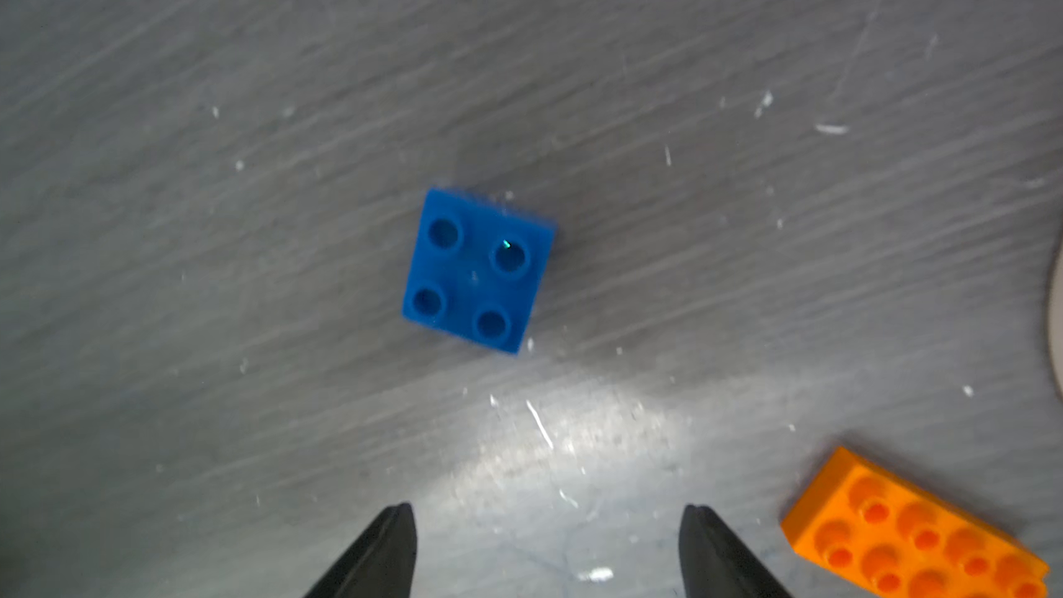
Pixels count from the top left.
Q1. To place the blue brick at x=483, y=249 at the orange lego brick at x=888, y=537, which direction across the image would it travel, left or right?
A1. Right

Q2. Does the orange lego brick at x=888, y=537 need to move down or up in the image so that it reaches the blue brick at x=483, y=249?
A2. Up

Q3. With the gripper camera view in mind, would the blue brick at x=483, y=249 be wider than 6 cm?
A3. No

